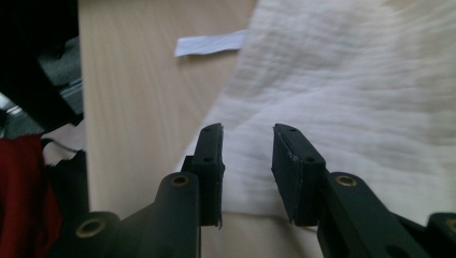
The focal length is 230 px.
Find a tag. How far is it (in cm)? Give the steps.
Position in the image: (210, 43)
Edges: (175, 48), (242, 40)
Apparent span = √((242 - 175)² + (48 - 40)²) = 67 px
Real span ≈ 5.7 cm
Depth = focal length × real span / apparent span = 230 × 5.7 / 67 = 19.6 cm
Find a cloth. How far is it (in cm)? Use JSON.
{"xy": [350, 91], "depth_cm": 14.8}
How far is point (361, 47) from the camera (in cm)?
16.5
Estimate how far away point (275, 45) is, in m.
0.182
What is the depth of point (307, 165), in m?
0.069
